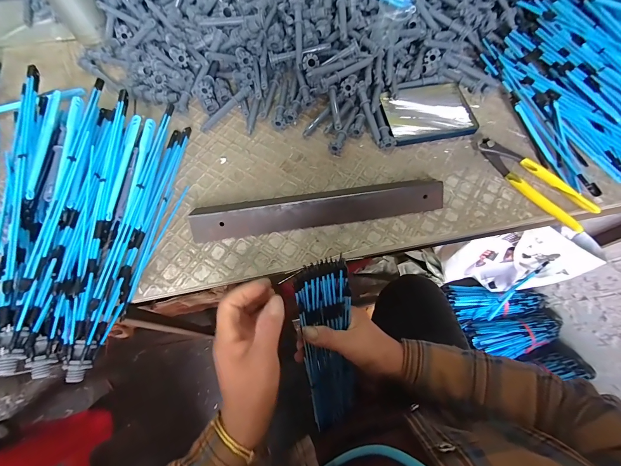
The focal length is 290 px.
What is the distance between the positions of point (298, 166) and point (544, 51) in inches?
16.38

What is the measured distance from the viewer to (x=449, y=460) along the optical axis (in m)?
0.226

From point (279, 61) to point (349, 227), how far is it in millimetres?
282

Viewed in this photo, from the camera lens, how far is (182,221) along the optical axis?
14.87 inches

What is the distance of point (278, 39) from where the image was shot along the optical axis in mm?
437

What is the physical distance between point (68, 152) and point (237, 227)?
0.661 feet

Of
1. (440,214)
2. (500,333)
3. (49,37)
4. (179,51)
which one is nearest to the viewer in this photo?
(440,214)

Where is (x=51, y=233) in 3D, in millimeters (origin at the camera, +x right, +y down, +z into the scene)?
(-256, 1, 291)

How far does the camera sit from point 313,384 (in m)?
0.378

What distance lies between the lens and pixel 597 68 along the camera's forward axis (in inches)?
16.34

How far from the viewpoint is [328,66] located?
0.418 m

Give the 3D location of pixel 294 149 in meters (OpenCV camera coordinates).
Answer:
(-0.024, -0.120, 0.421)

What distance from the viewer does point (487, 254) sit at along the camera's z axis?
0.785m

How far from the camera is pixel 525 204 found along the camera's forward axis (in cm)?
38.2

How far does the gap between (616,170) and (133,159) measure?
63.0cm

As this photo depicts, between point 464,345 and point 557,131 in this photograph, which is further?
point 464,345

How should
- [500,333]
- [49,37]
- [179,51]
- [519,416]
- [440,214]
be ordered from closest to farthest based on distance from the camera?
[519,416], [440,214], [179,51], [49,37], [500,333]

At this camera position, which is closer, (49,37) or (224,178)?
(224,178)

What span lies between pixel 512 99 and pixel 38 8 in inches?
31.91

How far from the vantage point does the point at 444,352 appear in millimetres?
334

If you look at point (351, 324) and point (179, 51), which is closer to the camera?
point (351, 324)

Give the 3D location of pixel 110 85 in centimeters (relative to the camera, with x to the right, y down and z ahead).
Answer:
(-31.5, -23.1, 46.2)

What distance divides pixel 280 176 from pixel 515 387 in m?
0.363
